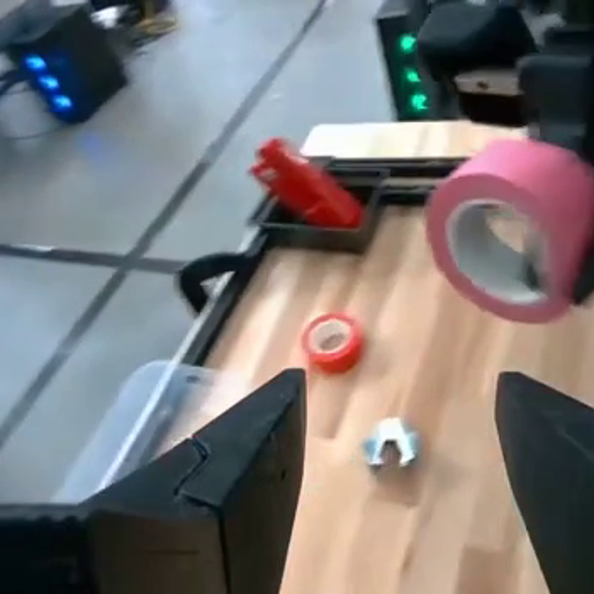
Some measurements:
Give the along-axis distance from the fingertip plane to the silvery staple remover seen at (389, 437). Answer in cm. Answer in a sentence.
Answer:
Depth-wise, along the approach, the silvery staple remover seen at (389, 437) lies in front of the fingers by 32.5 cm.
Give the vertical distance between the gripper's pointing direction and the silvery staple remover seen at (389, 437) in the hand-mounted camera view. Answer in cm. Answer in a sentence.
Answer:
In the wrist view, the vertical jog that puts the tool tip in line with the silvery staple remover seen at (389, 437) is 21.8 cm down.
